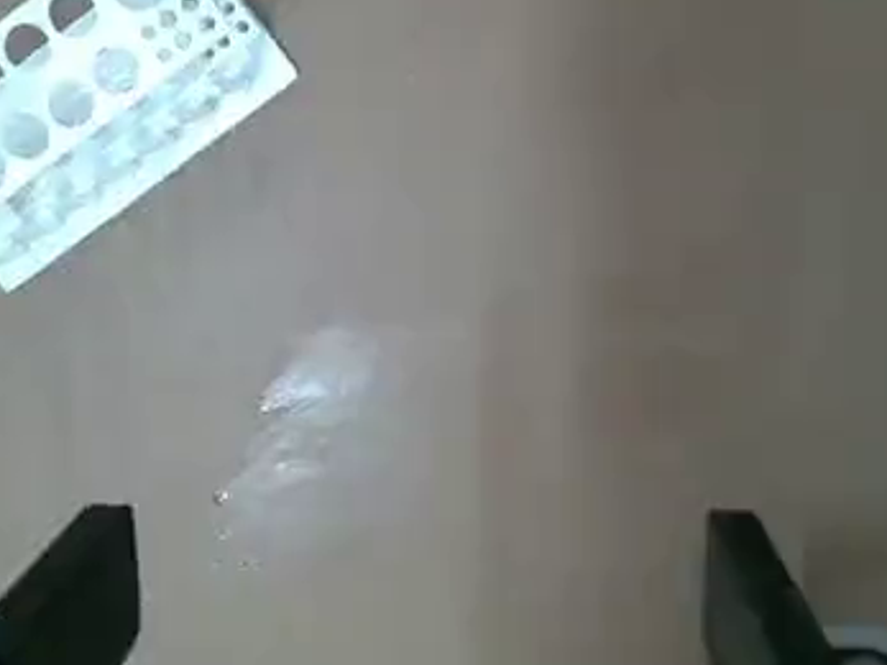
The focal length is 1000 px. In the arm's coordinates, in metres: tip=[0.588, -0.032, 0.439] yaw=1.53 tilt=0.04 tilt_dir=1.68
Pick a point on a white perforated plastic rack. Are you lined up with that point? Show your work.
White perforated plastic rack: pixel (136, 57)
Spot straight below the gripper: (452, 201)
Gap right in the picture: about -0.152 m
Gap up in the picture: about 0.084 m
Picture right, in the arm's axes = (cos(yaw), sin(yaw)) = (cos(1.53), sin(1.53)) = (0.041, 0.999)
Picture up, in the arm's axes = (-sin(yaw), cos(yaw)) = (-0.999, 0.041)
Move = gap right * picture right + gap up * picture up = -0.152 * (0.041, 0.999) + 0.084 * (-0.999, 0.041) = (-0.090, -0.148) m
Target = tip + move = (0.588, -0.032) + (-0.090, -0.148) = (0.498, -0.180) m
Distance to move = sqrt((-0.090)^2 + (-0.148)^2) = 0.173 m
Lined up (within 0.02 m)? 0.173 >= 0.02, so no
